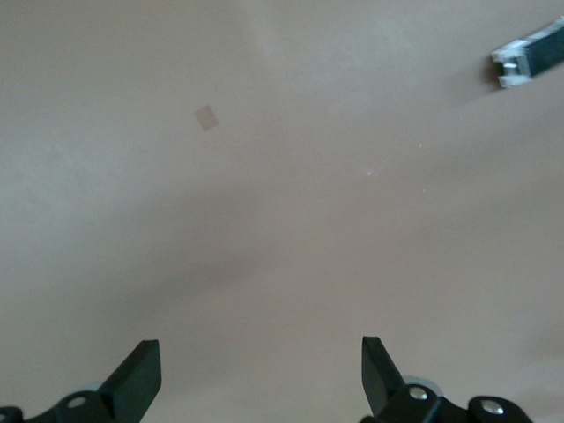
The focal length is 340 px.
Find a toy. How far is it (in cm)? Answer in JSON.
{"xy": [529, 58], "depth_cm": 46.3}
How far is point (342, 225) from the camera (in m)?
0.52
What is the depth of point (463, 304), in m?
0.56
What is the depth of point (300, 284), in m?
0.54
